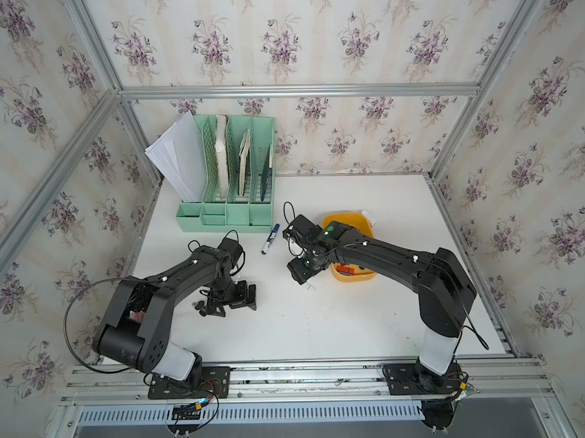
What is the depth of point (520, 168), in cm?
84.6
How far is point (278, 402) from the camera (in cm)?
73.7
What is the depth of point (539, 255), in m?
0.789
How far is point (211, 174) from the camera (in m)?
1.117
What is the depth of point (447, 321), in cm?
47.1
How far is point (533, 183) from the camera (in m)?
0.804
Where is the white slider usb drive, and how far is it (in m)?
(284, 316), 0.859 m
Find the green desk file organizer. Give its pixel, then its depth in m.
(238, 197), 1.150 m
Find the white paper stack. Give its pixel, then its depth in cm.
(179, 153), 97.1 cm
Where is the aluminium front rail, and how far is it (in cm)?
(514, 378), 76.9 cm
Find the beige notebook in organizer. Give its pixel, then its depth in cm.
(245, 145), 103.0 cm
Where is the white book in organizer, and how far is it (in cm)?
(221, 143), 94.5 cm
